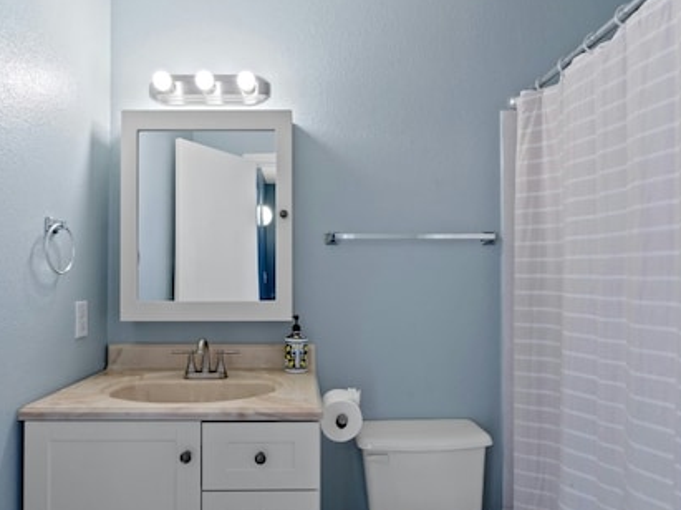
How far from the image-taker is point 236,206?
83.2 inches

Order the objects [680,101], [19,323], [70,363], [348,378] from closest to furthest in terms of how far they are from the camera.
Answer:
[680,101]
[19,323]
[70,363]
[348,378]

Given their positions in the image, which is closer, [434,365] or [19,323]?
[19,323]

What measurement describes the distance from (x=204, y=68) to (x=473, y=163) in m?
1.05

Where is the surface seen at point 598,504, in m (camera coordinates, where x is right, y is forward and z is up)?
(0.67, 1.57, -0.65)

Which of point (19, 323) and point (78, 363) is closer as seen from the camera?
point (19, 323)

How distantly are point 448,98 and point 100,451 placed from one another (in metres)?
1.67

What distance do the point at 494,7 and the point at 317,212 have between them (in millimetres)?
1006

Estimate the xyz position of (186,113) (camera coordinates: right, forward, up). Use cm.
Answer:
(-55, 211, 50)

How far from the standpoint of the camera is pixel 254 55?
222 centimetres

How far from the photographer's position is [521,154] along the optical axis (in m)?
2.10

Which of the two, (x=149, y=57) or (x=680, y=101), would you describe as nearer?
(x=680, y=101)

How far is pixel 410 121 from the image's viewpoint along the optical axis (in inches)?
88.2

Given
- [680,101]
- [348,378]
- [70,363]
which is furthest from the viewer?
[348,378]

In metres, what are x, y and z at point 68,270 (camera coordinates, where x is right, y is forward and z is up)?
(-0.85, 1.82, -0.05)

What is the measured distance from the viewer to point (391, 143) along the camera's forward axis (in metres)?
2.23

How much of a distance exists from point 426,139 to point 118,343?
1.36 meters

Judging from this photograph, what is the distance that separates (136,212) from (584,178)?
4.75 ft

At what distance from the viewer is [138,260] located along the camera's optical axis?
6.87ft

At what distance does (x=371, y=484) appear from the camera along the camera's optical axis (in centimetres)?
194

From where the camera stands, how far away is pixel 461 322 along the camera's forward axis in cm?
222

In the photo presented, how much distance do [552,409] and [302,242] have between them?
103cm

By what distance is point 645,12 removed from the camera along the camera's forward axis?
1.41 meters
